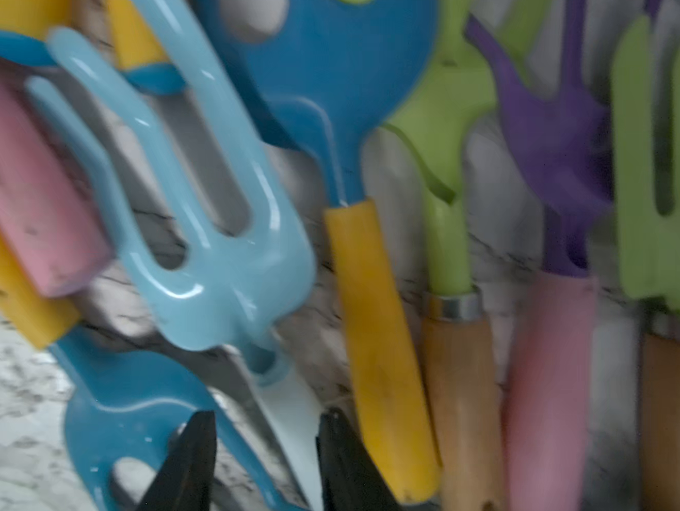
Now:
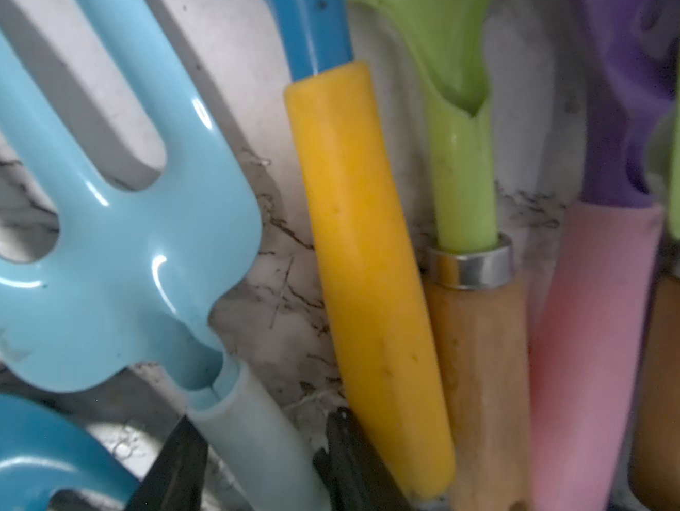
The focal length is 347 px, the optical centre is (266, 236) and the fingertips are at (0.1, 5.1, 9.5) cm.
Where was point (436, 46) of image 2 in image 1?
[430, 159]
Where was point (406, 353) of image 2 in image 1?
[399, 382]
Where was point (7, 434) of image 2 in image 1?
[161, 381]
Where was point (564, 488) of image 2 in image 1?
[536, 503]
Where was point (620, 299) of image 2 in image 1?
[567, 344]
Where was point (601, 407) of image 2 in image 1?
[564, 432]
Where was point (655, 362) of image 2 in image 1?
[649, 405]
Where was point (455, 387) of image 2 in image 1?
[439, 397]
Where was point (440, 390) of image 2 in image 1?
[424, 408]
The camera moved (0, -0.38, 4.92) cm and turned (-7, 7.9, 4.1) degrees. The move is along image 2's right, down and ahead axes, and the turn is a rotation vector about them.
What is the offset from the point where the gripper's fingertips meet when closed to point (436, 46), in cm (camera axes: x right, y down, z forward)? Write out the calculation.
In image 1: (430, 159)
Lens distortion: small
With the camera's turn undone = (430, 159) rotated by (7, -7.9, -4.1) degrees = (372, 109)
Disparity in x = 372 − 436 = -64 px
Pixels from centre = 372 − 266 = 106 px
Depth = (focal length × move right − pixels from centre × move ahead) ÷ disparity = (347 × 0 − 106 × 4.92) ÷ (-64) = (0 − 521.52) ÷ (-64) = -521.52 ÷ (-64) = 8.1 cm
Right of the camera ≈ 4.0 cm
Down from the camera ≈ -4.2 cm
From the fingertips = (right, down, depth) − fingertips = (4.0, -4.2, 8.1) − (0.1, 5.1, 9.5) = (3.9, -9.3, -1.4) cm
Would closing now pinch that exact spot? no
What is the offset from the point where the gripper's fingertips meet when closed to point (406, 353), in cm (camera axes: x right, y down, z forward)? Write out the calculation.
In image 1: (399, 382)
Lens distortion: small
With the camera's turn undone = (399, 382) rotated by (7, -7.9, -4.1) degrees = (350, 322)
Disparity in x = 350 − 406 = -56 px
Pixels from centre = 350 − 266 = 84 px
Depth = (focal length × move right − pixels from centre × move ahead) ÷ disparity = (347 × 0 − 84 × 4.92) ÷ (-56) = (0 − 413.28) ÷ (-56) = -413.28 ÷ (-56) = 7.4 cm
Right of the camera ≈ 3.0 cm
Down from the camera ≈ 2.3 cm
From the fingertips = (right, down, depth) − fingertips = (3.0, 2.3, 7.4) − (0.1, 5.1, 9.5) = (2.9, -2.8, -2.1) cm
Would closing now pinch that exact spot? no
